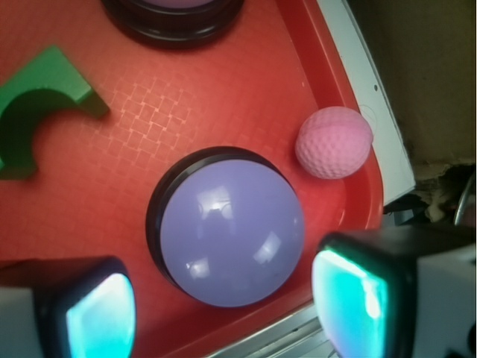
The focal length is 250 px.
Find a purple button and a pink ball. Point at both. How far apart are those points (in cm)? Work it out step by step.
Purple button: pixel (230, 232), depth: about 11.0 cm
Pink ball: pixel (335, 142), depth: about 12.4 cm
Difference across the image: about 6.9 cm
Depth difference = 12.4 - 11.0 = 1.4 cm
Distance = sqrt(difference across the image^2 + depth difference^2) = sqrt(6.9^2 + 1.4^2) = 7.0 cm
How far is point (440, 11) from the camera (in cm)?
12.9
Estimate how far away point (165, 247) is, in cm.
10.9
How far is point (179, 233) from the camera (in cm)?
10.8
